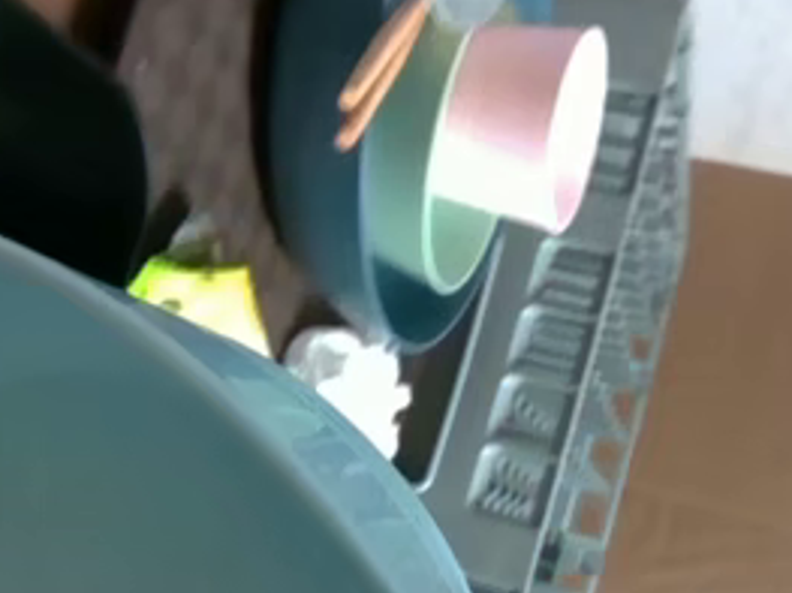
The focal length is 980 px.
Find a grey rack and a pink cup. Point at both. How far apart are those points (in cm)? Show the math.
Grey rack: at (522, 489), depth: about 52.5 cm
Pink cup: at (522, 121), depth: about 34.1 cm
Difference across the image: about 14.5 cm
Depth difference = 52.5 - 34.1 = 18.4 cm
Distance = sqrt(difference across the image^2 + depth difference^2) = sqrt(14.5^2 + 18.4^2) = 23.4 cm
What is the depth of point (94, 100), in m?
0.193
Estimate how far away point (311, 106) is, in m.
0.296
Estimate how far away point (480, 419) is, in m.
0.531
